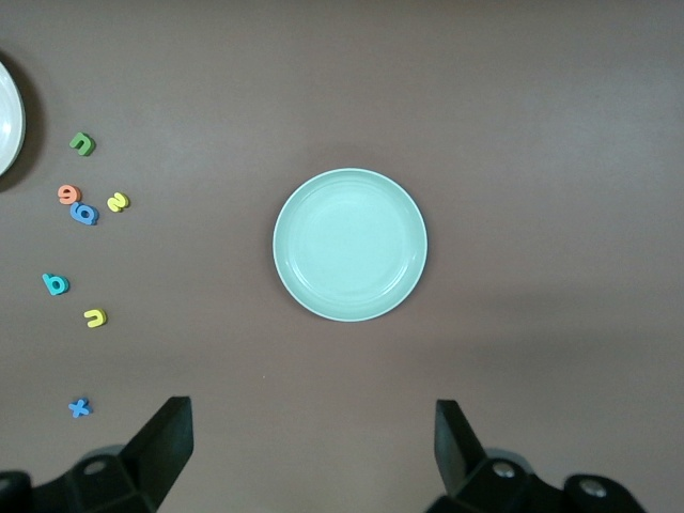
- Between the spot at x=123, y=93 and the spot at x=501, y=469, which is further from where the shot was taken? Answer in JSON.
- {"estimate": "spot at x=123, y=93"}
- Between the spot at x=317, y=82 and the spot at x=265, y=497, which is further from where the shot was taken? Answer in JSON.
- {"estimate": "spot at x=265, y=497"}
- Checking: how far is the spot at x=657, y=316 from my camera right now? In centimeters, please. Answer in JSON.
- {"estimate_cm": 56.7}
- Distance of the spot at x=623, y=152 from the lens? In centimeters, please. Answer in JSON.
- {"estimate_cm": 53.9}
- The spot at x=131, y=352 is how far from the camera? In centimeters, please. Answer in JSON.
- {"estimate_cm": 58.7}
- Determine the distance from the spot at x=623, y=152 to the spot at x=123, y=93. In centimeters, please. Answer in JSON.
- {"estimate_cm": 66.2}
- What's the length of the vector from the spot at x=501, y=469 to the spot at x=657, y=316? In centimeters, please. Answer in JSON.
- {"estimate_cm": 61.0}
